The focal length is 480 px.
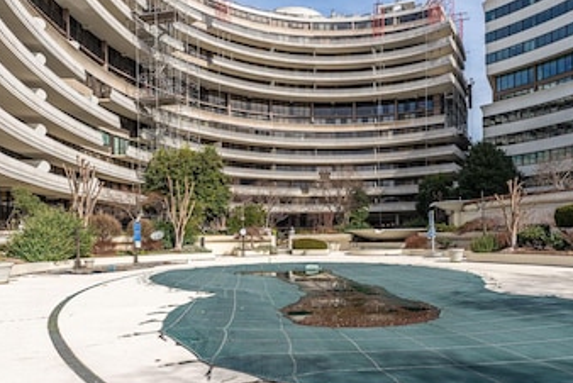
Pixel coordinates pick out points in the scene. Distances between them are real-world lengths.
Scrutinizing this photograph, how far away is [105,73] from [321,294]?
143 feet

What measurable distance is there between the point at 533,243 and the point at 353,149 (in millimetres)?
49787

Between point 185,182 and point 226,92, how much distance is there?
3880 cm

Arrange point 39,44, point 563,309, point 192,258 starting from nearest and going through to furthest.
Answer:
1. point 563,309
2. point 192,258
3. point 39,44

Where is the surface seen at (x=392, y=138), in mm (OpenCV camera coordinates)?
(16365, -7984, 72010)

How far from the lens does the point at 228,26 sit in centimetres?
7460

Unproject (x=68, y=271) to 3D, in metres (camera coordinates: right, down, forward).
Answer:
(-9.90, 3.78, 22.79)

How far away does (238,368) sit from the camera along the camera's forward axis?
6079 millimetres

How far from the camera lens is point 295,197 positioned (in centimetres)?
7161

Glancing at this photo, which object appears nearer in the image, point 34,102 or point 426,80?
point 34,102

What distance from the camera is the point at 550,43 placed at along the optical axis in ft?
186

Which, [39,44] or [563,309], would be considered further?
[39,44]

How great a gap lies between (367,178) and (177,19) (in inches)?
1346

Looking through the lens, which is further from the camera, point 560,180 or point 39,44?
point 560,180

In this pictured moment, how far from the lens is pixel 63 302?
12.8 metres

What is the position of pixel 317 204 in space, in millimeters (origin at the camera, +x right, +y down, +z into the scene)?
(4829, 2023, 69677)

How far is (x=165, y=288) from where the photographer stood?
51.0ft

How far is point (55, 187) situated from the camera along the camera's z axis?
117 ft

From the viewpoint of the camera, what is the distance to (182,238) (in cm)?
3685

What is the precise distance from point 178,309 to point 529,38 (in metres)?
63.1

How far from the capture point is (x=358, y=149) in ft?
248

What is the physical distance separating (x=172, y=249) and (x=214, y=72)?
43678mm

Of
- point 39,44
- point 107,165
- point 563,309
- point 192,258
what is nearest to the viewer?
point 563,309
